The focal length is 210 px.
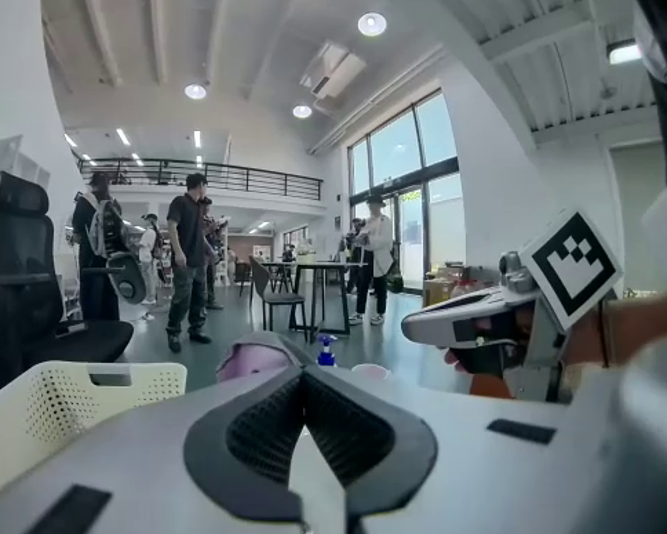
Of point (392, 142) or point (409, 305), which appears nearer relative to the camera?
point (409, 305)

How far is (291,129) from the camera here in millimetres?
5761

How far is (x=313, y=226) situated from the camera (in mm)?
6898

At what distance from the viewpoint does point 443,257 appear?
13.092 feet

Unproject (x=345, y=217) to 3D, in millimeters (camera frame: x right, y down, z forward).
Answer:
(346, -1381, 5761)

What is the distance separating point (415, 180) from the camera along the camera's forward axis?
423.0 centimetres

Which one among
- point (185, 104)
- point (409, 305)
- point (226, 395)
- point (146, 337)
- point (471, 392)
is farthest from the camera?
point (185, 104)

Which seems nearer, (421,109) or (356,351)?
(356,351)

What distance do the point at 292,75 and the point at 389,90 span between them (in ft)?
8.253

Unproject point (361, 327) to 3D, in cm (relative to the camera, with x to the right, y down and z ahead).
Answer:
(33.5, 70.0, 238.9)

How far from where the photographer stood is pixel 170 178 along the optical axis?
14.299 ft

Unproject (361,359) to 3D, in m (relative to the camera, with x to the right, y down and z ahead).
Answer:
(0.238, 0.735, 1.609)

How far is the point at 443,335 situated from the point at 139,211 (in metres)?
6.781

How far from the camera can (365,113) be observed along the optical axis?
4.742 metres

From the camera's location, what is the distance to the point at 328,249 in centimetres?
627.9

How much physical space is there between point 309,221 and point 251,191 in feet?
7.495

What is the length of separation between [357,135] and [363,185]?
4.648ft

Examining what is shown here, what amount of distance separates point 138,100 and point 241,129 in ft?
10.700

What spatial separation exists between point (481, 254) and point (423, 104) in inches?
137.49

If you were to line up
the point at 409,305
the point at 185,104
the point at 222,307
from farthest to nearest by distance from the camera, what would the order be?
1. the point at 185,104
2. the point at 409,305
3. the point at 222,307

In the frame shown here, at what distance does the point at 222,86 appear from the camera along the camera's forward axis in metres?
4.154

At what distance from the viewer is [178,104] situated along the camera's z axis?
3912 millimetres

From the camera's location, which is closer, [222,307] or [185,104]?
[222,307]
